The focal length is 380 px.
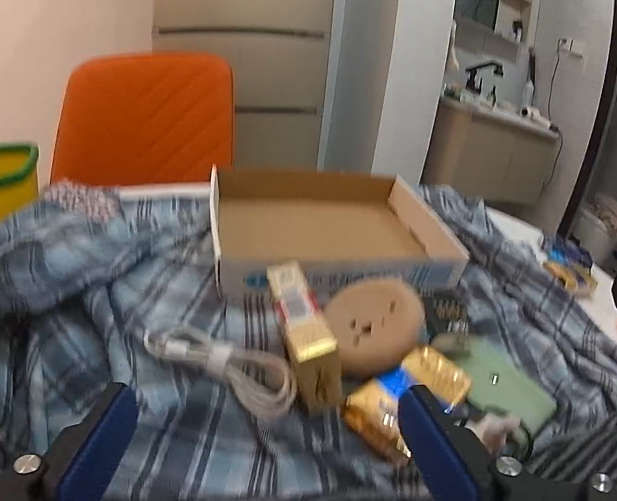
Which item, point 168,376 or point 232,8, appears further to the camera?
point 232,8

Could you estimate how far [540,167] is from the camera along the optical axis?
1.611 m

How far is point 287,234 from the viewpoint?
0.398 meters

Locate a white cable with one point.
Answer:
(230,367)

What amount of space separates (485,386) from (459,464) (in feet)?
0.704

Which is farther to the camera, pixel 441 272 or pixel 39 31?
pixel 39 31

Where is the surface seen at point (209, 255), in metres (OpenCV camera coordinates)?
(-0.096, 0.005, 0.356)

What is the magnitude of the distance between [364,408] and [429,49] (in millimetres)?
1331

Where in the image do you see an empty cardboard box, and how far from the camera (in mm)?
[346, 273], 316 mm

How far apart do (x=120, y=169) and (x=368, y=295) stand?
1.874 feet

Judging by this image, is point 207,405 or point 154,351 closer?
point 207,405

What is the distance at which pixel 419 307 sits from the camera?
25.3 centimetres

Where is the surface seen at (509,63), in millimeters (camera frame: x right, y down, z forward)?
(1168, -1079, 1723)

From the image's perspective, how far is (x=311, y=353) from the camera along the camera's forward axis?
0.189 m

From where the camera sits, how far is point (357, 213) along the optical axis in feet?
1.519

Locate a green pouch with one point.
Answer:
[504, 385]

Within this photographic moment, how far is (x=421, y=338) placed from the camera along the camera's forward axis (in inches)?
9.56

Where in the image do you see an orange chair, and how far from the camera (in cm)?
[145, 117], 61.3 cm

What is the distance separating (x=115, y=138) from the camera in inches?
24.29

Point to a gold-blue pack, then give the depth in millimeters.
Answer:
[376, 409], 207 millimeters

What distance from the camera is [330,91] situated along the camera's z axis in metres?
1.607
